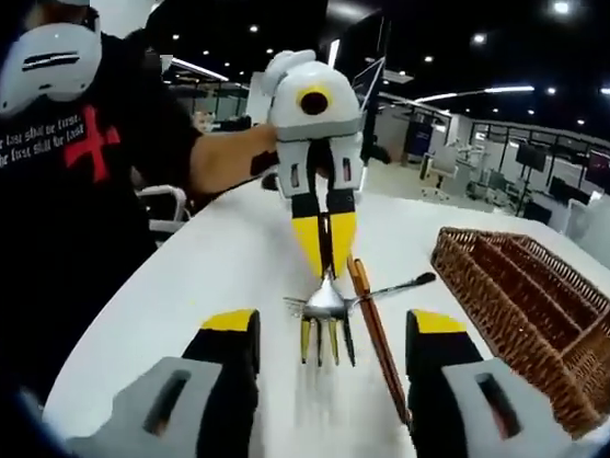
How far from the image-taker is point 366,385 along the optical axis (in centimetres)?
13.6

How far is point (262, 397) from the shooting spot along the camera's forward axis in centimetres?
12.3

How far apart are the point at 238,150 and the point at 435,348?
335 mm

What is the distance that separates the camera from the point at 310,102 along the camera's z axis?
163 millimetres

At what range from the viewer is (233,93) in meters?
4.868

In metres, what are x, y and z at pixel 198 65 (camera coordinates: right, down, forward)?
(-2.720, -3.832, 4.133)

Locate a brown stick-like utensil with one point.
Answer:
[378,333]

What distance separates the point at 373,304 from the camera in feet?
0.708

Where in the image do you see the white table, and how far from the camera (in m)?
[186, 283], 0.214 m

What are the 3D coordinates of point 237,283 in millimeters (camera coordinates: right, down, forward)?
(-71, 57, 229)

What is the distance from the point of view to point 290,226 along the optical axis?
371 mm

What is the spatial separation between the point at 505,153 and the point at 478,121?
1.150 metres

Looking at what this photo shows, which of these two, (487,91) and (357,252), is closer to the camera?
(357,252)

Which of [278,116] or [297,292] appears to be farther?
[297,292]

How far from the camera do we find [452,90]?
3.698 metres

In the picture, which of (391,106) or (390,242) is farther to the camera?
(391,106)

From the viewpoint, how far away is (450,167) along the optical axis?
11.823ft

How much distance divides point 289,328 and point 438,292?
180mm

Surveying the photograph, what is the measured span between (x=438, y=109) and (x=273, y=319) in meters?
6.135
